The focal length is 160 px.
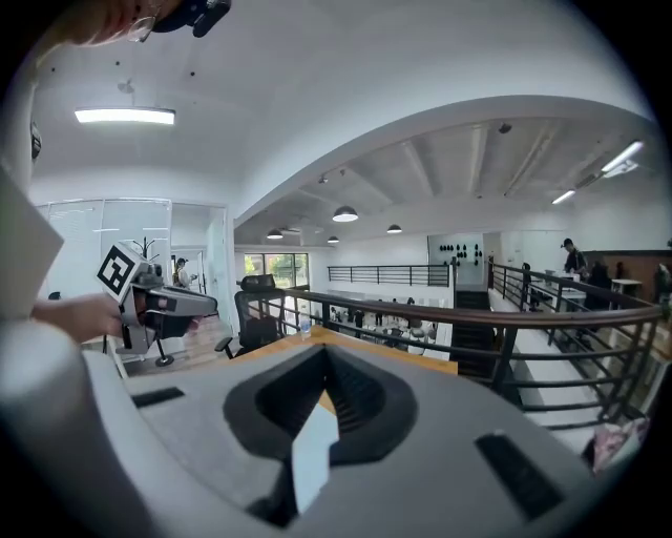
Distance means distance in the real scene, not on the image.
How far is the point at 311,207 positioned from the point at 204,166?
167.65 inches

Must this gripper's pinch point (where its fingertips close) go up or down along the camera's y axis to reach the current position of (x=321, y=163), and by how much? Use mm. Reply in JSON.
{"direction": "up", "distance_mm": 971}

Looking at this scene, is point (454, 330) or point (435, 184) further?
point (435, 184)

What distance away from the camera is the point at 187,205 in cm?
193.4

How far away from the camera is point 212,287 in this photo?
10.505 feet

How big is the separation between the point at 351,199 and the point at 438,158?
3.076m

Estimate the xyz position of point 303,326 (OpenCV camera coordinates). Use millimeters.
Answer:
(-167, 392, 1023)

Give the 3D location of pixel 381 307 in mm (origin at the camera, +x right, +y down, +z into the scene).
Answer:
(344, 256, 986)

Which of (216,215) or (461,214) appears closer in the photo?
(216,215)

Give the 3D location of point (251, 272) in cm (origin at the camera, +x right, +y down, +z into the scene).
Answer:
(-297.5, 17.6, 573.8)

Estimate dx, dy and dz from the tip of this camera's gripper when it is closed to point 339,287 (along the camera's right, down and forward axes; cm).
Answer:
(56.4, 94.8, 801.7)

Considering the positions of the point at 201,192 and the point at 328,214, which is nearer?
the point at 201,192

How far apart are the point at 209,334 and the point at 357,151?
12.213 ft

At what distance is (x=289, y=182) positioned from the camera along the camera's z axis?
1.547m

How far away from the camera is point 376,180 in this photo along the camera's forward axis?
424.1cm

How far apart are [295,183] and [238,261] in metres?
4.745

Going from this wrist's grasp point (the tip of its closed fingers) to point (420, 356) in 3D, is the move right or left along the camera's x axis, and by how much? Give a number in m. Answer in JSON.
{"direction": "right", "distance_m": 0.493}

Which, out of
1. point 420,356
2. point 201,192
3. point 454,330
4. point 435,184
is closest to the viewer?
point 420,356

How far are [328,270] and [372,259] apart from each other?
96.27 inches

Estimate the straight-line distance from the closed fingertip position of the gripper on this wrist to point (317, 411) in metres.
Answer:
0.515

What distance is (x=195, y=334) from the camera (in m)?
2.486

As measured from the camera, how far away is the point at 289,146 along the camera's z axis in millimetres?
1461

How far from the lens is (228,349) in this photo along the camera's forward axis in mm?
1188

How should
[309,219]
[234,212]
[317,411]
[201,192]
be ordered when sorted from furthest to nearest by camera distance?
[309,219] > [234,212] > [201,192] > [317,411]

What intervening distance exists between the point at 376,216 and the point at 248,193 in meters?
5.655

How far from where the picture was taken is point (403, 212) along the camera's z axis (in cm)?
592.0

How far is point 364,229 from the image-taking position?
23.120 ft
